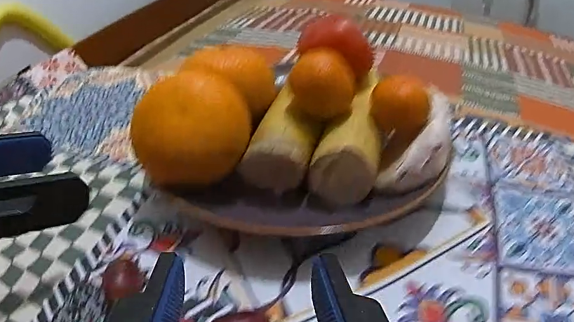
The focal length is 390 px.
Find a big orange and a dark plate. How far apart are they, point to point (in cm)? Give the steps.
Big orange: at (190, 129), depth ≈ 18.7 cm
Dark plate: at (236, 206), depth ≈ 20.6 cm
Difference across the image ≈ 4.4 cm
Depth difference = 20.6 − 18.7 = 1.9 cm
Straight-line distance = √(difference across the image² + depth difference²) = √(4.4² + 1.9²) = 4.8 cm
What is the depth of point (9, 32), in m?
1.172
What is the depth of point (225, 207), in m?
0.204
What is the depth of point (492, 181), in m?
0.219
